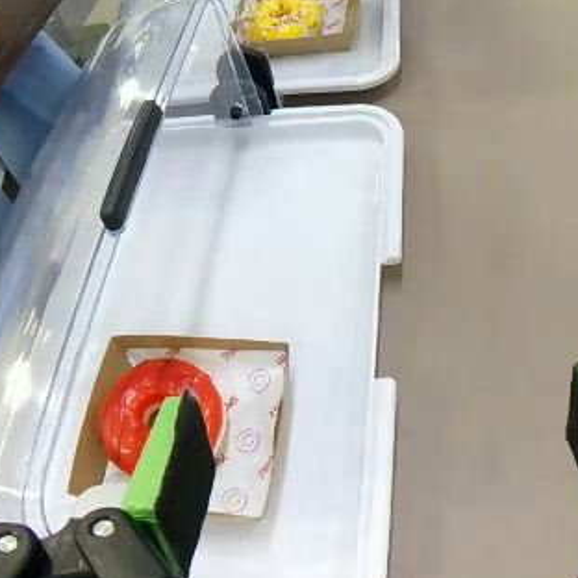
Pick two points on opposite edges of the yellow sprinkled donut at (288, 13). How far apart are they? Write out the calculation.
Real size ≈ 8.7 cm
Opposite edges: (251, 15), (323, 15)
Apparent size = 323 − 251 = 72 px
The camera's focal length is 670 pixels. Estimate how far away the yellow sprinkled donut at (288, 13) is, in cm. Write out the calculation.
Depth = focal length × real size / apparent size = 670 × 8.7 / 72 = 81.0 cm
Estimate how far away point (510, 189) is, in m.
0.59
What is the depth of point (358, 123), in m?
0.63
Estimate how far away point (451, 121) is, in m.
0.66
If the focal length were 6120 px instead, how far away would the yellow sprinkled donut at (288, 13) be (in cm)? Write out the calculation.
Depth = focal length × real size / apparent size = 6120 × 8.7 / 72 = 739.5 cm
